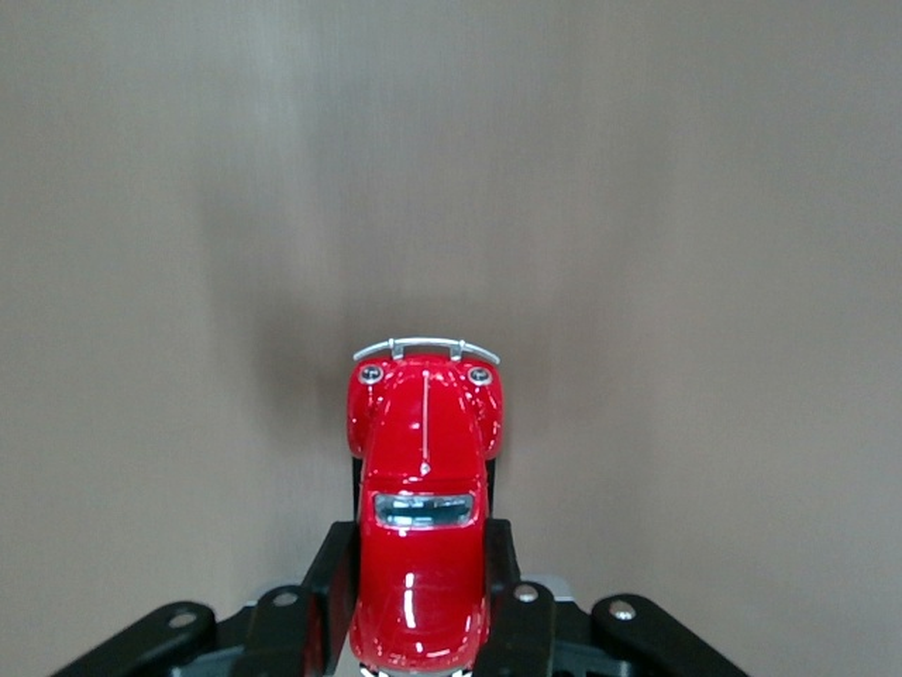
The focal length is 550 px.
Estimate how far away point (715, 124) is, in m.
0.168
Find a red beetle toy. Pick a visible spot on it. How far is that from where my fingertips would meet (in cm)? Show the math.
Where the fingertips would meet: at (421, 551), depth ≈ 16.4 cm
Red beetle toy: at (424, 405), depth ≈ 14.6 cm
Forward = object depth - fingertip depth = 14.6 - 16.4 = -1.8 cm
Right of the fingertips ≈ 0.2 cm
Down from the fingertips ≈ -4.6 cm
Distance = √(forward² + right² + down²) = √((-1.8)² + 0.2² + (-4.6)²) = 4.9 cm
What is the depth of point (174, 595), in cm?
17.3
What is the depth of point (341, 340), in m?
0.166
